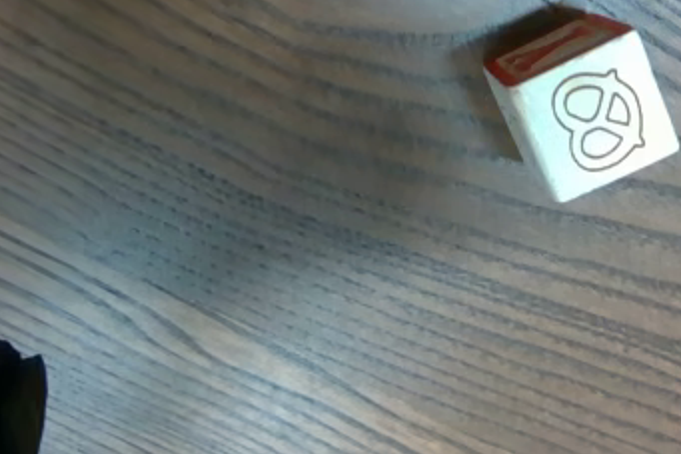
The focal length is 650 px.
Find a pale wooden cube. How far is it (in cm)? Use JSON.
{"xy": [572, 83], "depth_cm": 13.8}
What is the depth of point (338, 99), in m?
0.172
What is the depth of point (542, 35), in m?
0.166
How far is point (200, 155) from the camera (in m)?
0.177
